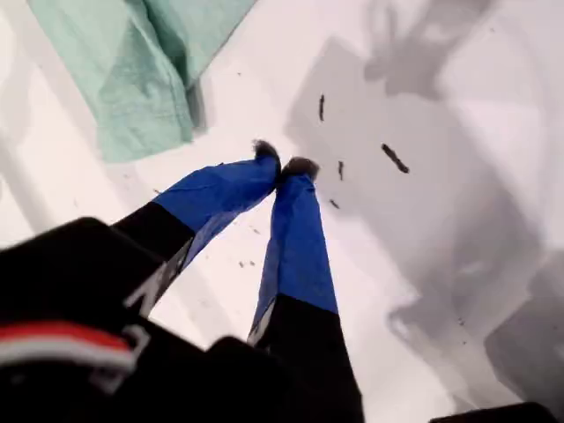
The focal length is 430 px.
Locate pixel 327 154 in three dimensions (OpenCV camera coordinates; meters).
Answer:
(0.021, -0.025, 0.189)

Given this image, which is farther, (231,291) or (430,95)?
(231,291)

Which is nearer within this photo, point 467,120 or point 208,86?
point 467,120

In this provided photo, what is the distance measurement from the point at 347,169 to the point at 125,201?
0.206 metres

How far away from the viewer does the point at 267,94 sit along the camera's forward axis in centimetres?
19.8

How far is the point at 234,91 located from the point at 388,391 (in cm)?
16.6

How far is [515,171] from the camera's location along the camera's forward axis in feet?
0.471

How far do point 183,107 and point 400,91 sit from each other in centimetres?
11.7

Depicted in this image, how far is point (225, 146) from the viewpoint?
0.749 feet

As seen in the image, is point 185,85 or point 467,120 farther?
point 185,85

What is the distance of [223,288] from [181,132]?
0.342 feet

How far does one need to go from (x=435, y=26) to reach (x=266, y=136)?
8.9 centimetres

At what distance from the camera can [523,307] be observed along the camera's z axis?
0.157 meters

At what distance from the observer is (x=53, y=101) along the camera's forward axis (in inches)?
14.22

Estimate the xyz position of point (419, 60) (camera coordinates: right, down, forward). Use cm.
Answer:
(4.8, -5.2, 15.1)

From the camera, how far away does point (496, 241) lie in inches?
6.10

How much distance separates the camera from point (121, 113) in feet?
0.759

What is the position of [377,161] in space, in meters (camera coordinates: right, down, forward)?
(0.040, -0.020, 0.174)

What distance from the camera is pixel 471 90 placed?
0.143m

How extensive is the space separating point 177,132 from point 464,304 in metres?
0.161

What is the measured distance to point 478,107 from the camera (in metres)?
0.144
